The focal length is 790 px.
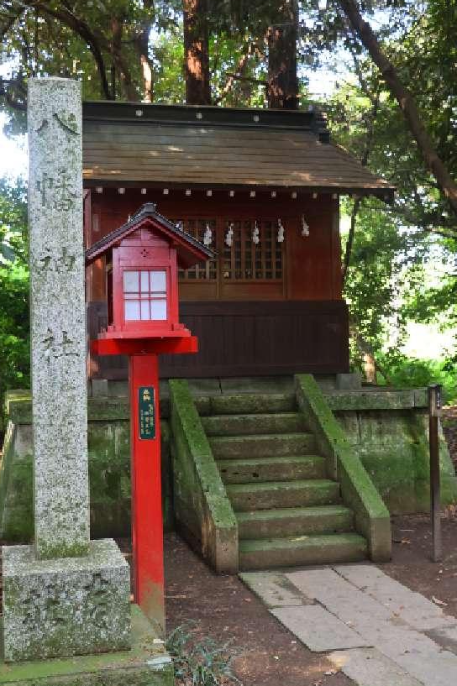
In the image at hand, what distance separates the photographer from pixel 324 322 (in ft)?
37.3

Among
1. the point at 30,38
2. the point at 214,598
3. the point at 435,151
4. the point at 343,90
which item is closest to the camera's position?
the point at 214,598

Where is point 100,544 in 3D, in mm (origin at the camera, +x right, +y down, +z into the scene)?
(-778, 1224, 4861)

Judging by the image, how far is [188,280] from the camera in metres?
11.1

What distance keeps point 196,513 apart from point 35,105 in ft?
17.1

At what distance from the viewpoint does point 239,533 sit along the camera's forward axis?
8413mm

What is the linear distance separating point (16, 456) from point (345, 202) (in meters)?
18.6

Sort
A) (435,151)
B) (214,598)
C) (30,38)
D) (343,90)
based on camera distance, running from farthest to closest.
(343,90) → (30,38) → (435,151) → (214,598)

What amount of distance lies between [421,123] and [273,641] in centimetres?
735

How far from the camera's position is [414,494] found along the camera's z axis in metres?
10.2

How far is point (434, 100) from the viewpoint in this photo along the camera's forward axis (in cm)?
1238

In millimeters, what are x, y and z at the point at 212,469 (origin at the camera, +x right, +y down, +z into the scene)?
(-176, 1363, 8584)

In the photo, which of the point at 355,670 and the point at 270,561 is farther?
the point at 270,561

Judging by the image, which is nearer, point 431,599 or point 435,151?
point 431,599

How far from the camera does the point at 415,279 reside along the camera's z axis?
2028 cm

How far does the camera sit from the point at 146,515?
20.6 feet

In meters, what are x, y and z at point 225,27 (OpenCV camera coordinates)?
(-0.05, -5.23, 13.04)

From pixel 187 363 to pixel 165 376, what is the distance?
0.35 metres

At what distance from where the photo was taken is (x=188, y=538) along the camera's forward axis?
29.4 ft

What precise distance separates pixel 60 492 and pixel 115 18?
14289 mm

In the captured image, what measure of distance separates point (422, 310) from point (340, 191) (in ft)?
30.0

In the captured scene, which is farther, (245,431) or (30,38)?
(30,38)

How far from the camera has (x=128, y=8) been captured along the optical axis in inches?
643
